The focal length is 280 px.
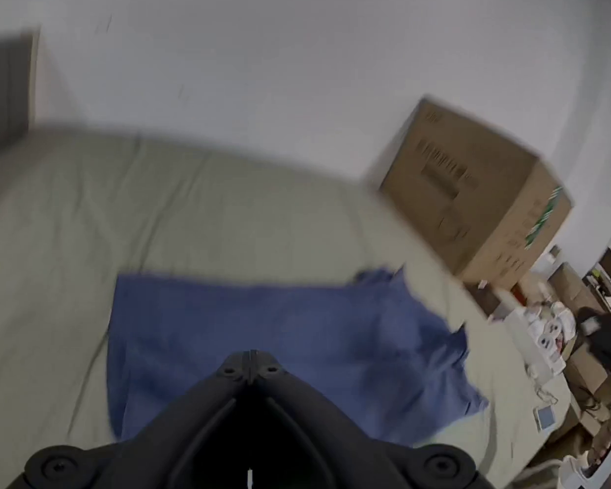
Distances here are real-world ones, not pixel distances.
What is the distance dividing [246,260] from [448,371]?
478mm

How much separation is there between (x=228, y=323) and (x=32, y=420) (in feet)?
0.967

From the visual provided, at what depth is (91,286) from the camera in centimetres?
31.7

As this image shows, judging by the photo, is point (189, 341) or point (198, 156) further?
point (198, 156)

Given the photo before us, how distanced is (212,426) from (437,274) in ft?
2.897

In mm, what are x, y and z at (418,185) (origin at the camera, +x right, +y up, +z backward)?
(475, 236, -1099)

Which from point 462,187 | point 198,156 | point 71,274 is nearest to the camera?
point 71,274

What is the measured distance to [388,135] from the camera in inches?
45.81

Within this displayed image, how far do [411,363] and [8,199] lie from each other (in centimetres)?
85.4

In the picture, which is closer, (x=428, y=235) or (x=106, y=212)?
(x=106, y=212)

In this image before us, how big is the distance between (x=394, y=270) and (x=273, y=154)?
64.6 cm

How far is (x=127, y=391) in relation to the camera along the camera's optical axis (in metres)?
0.244

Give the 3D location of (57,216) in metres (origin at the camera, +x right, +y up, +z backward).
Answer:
(-0.448, 0.051, -0.370)

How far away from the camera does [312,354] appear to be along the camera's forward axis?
41.0 cm

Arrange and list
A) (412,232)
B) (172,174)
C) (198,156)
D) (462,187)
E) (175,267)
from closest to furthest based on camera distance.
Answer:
(175,267), (172,174), (198,156), (462,187), (412,232)

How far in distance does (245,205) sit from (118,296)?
1.286ft

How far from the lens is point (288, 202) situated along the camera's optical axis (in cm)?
76.7

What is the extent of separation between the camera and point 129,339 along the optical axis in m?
0.292

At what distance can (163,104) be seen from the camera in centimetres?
81.2

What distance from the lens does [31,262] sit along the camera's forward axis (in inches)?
11.13

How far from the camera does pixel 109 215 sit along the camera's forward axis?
438 millimetres

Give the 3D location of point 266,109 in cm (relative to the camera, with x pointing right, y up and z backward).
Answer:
(-12.8, 49.7, -94.9)
